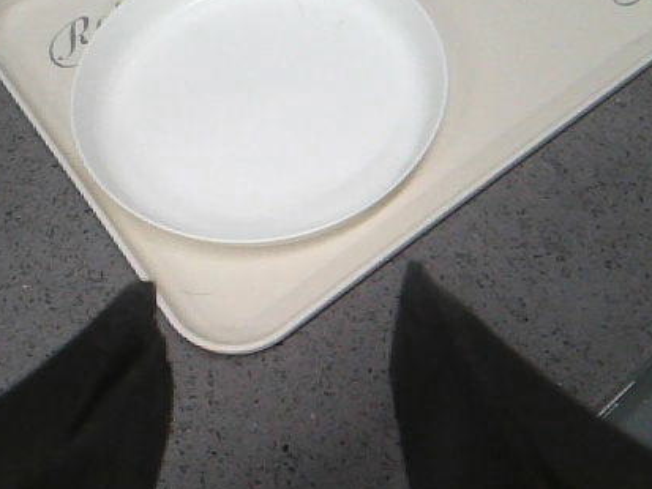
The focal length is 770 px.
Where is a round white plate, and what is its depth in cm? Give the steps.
Location: (259, 92)
Edge pixels: (73, 95), (445, 95)
Apparent size = 445 - 73 = 372 px
Real size ≈ 18.2 cm
Distance from the camera = focal length · real size / apparent size = 770 · 18.2 / 372 = 37.7 cm
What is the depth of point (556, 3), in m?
0.408
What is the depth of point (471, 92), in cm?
38.2
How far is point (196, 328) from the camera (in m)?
0.327
